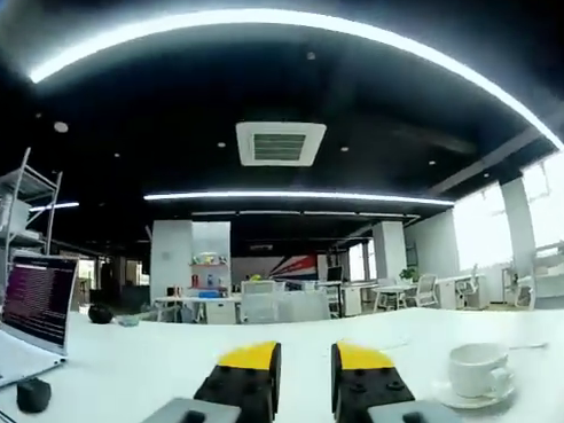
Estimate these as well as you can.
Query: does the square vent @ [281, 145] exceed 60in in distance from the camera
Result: Yes.
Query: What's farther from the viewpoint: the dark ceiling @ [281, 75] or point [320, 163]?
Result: point [320, 163]
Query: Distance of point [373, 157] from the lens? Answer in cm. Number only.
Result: 341.2
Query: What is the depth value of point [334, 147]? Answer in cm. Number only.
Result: 316.8
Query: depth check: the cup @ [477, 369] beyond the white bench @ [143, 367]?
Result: No.
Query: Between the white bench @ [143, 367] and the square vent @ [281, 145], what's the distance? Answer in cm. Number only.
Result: 258.8
